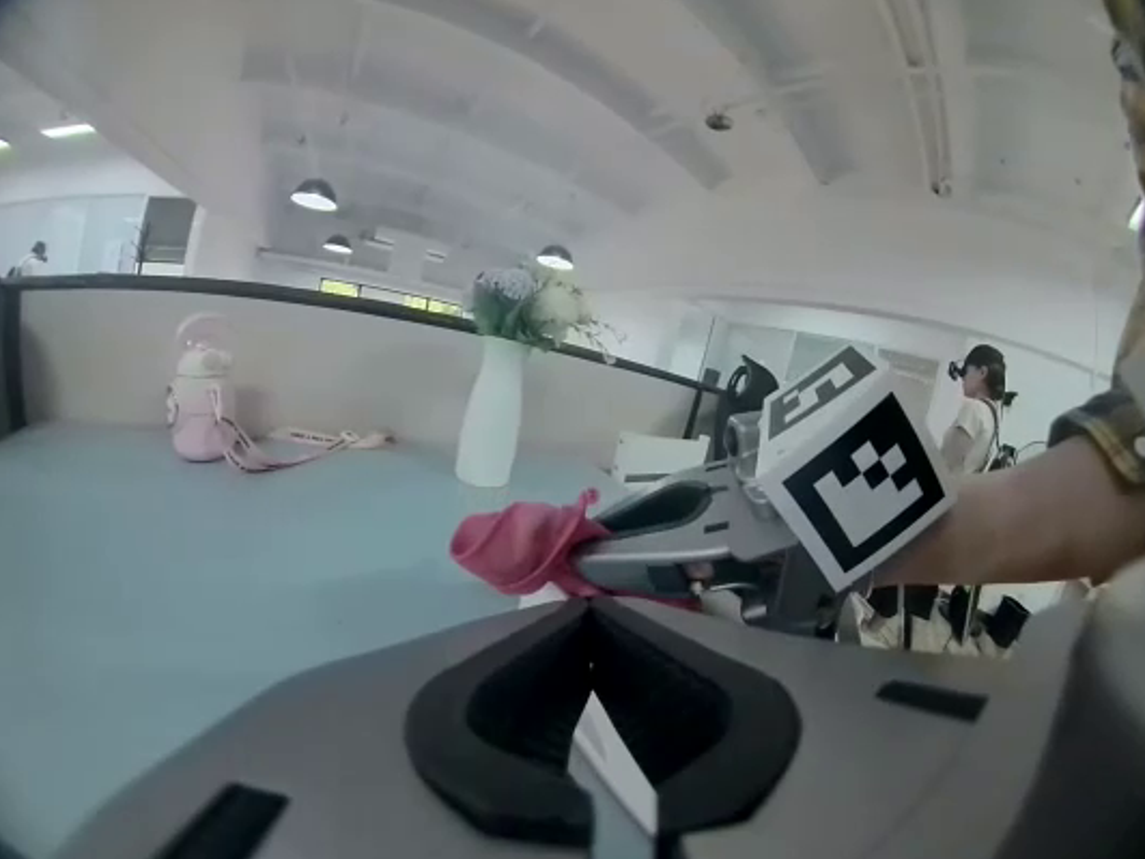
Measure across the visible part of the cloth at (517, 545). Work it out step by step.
True size: about 8.2 cm
Opposite edges: (450, 548), (594, 543)
Size in the image = sqrt((594 - 450)^2 + (548 - 543)^2) = 144 px
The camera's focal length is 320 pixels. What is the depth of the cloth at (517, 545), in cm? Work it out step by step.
Depth = focal length * true size / size in the image = 320 * 8.2 / 144 = 18.2 cm
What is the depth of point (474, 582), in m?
0.294
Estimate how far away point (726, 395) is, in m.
1.022
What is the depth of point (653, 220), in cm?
368.4
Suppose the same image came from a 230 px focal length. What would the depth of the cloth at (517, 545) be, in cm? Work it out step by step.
Depth = focal length * true size / size in the image = 230 * 8.2 / 144 = 13.1 cm
